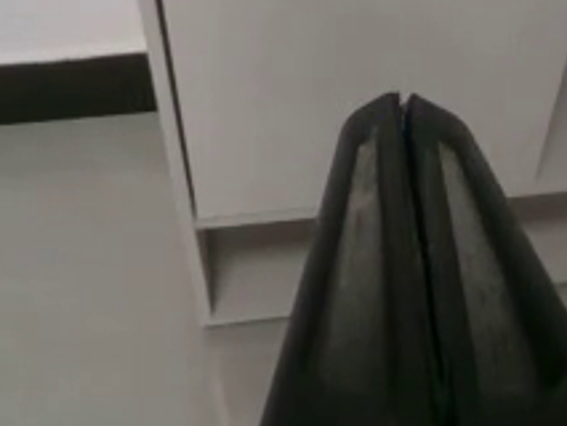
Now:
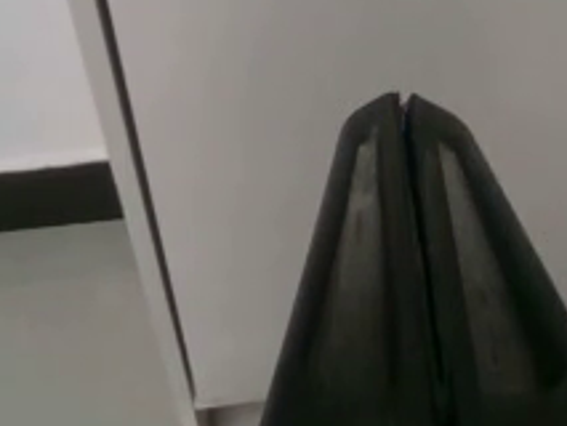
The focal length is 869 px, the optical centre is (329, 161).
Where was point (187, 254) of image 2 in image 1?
[196, 54]
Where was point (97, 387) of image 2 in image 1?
[111, 244]
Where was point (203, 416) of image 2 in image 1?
[205, 240]
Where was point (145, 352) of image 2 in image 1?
[152, 217]
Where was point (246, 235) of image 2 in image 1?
[242, 39]
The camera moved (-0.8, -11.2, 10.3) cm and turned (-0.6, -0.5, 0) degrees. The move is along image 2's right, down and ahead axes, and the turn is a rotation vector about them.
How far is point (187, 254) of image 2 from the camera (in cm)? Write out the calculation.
Same point in image 1: (196, 54)
Lens distortion: small
Corrected for the turn = (196, 54) rotated by (0.6, 0.5, 0) degrees = (204, 45)
Disparity in y = 45 - 254 = -209 px
Pixels from centre = 45 - 161 = -116 px
Depth = (focal length · move down - pixels from centre · move ahead) / disparity = (869 · (-11.2) - (-116) · 10.3) / (-209) = (-9732.8 - (-1194.8)) / (-209) = -8538 / (-209) = 40.9 cm
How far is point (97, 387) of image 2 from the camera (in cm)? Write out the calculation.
Same point in image 1: (111, 244)
Lens distortion: small
Corrected for the turn = (111, 244) rotated by (0.6, 0.5, 0) degrees = (119, 235)
Disparity in y = 235 - 387 = -152 px
Pixels from centre = 235 - 161 = 74 px
Depth = (focal length · move down - pixels from centre · move ahead) / disparity = (869 · (-11.2) - 74 · 10.3) / (-152) = (-9732.8 - 762.2) / (-152) = -10495 / (-152) = 69.0 cm
